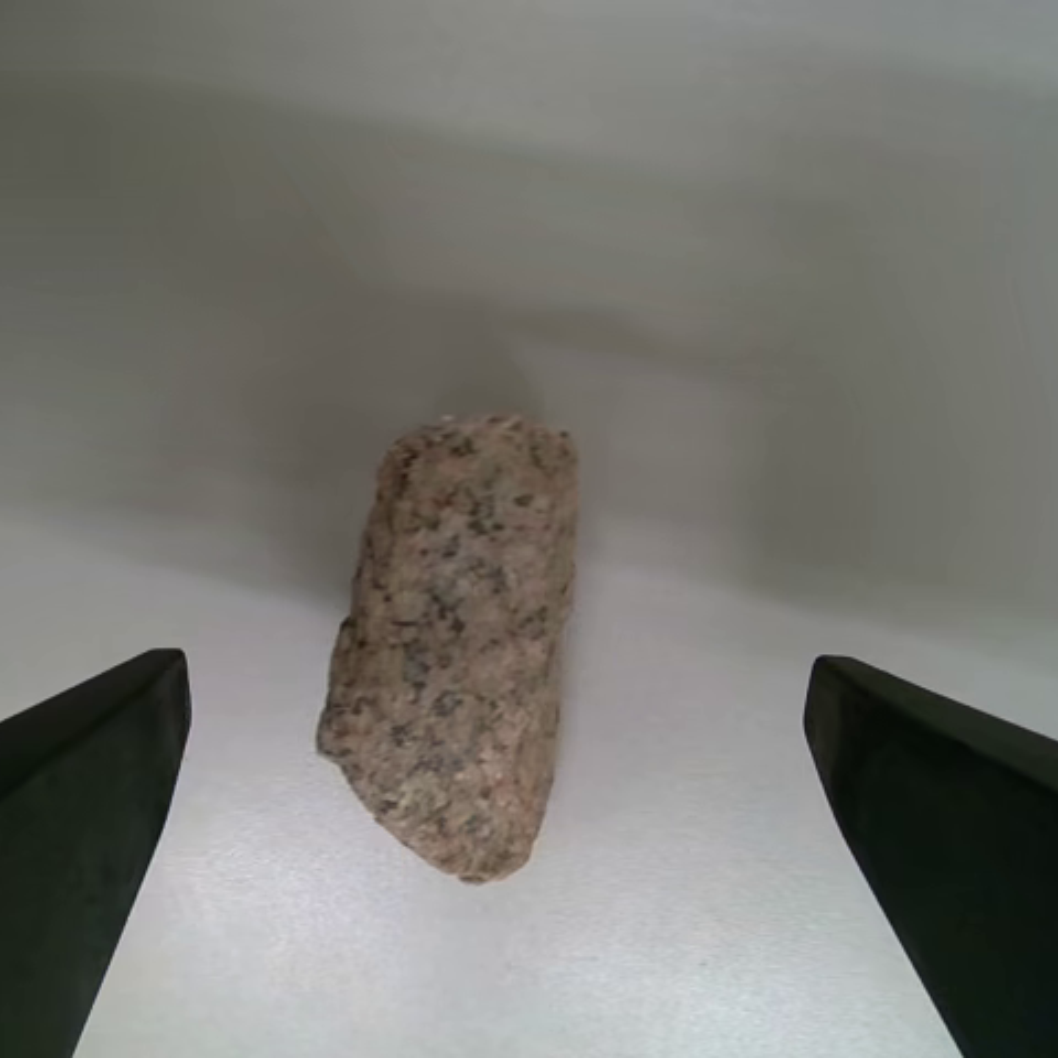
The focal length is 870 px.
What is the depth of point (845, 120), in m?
0.129
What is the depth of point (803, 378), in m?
0.133
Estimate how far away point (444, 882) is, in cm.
14.6
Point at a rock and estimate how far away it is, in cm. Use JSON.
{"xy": [441, 710], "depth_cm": 11.0}
